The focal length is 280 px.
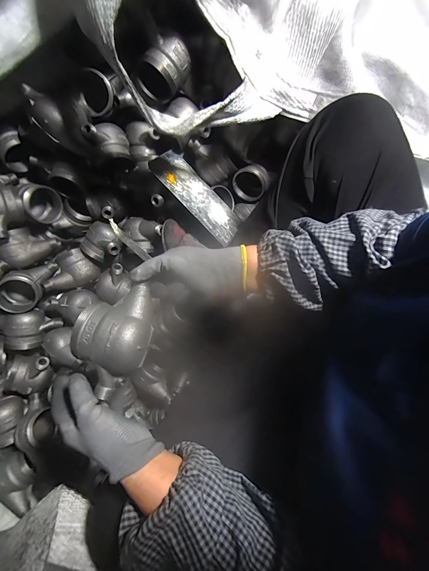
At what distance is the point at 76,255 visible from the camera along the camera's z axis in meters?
0.627

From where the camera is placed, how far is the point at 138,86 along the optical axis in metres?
0.519

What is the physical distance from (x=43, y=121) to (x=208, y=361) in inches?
22.66

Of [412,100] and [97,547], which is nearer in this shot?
[97,547]

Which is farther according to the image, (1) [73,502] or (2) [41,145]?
(2) [41,145]

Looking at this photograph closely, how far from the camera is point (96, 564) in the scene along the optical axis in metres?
0.324

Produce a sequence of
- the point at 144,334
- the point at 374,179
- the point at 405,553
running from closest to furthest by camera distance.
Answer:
1. the point at 405,553
2. the point at 144,334
3. the point at 374,179

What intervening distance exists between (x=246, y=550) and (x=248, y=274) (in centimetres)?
26.4

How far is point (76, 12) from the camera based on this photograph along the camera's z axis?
34.9 cm

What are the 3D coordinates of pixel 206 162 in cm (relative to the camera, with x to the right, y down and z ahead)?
(-1.8, -26.2, 59.5)

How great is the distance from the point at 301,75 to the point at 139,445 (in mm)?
593

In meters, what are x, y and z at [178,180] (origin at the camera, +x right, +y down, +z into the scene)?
(-0.073, -0.213, 0.565)

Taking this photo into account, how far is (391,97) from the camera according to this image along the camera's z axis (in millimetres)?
466

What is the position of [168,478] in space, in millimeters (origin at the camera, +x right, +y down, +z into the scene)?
(-46, 191, 276)

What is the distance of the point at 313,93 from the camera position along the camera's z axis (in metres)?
0.462

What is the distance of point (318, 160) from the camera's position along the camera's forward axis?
0.390 meters

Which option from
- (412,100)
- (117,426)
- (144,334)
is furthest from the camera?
(412,100)

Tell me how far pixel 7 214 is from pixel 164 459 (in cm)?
53.4

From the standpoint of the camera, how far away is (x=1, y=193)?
534 millimetres

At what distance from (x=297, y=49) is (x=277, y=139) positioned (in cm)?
14.7

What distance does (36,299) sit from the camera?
1.975 feet

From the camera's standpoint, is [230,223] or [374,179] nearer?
[374,179]

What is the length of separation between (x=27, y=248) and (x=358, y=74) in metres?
0.701
